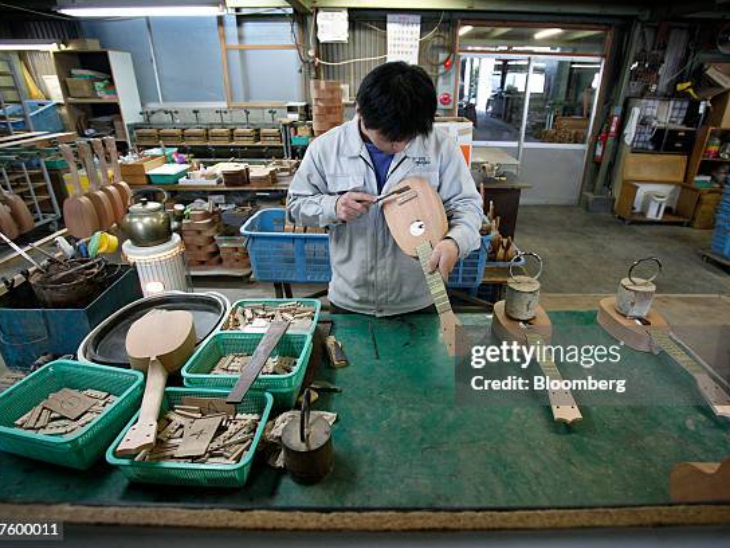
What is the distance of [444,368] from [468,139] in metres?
2.42

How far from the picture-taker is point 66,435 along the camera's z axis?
108 cm

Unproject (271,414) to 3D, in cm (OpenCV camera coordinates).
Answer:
(-28, 42, 124)

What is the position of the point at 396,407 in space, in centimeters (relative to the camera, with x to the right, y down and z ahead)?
(10, 43, 132)

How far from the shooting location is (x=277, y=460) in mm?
1098

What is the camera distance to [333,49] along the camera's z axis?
6138 millimetres

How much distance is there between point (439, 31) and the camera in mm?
6022

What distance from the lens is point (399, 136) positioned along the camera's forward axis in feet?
4.55

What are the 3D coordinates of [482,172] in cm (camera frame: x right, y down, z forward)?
(119, -102, 405)

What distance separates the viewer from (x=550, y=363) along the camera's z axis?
4.62 feet

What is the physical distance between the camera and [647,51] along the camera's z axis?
19.4 ft

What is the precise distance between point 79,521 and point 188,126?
694 centimetres

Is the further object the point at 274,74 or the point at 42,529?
the point at 274,74

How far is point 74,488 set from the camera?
1.06m

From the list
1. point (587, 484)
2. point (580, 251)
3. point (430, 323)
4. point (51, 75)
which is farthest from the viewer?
point (51, 75)

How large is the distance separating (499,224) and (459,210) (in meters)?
2.58

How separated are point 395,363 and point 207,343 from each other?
0.66 meters

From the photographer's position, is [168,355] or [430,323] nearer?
[168,355]

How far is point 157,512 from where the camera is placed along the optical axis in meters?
0.51

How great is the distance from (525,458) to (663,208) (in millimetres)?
6589

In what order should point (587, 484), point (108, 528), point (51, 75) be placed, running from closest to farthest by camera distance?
point (108, 528)
point (587, 484)
point (51, 75)

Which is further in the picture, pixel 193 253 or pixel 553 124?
pixel 553 124

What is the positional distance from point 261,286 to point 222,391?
10.5 feet
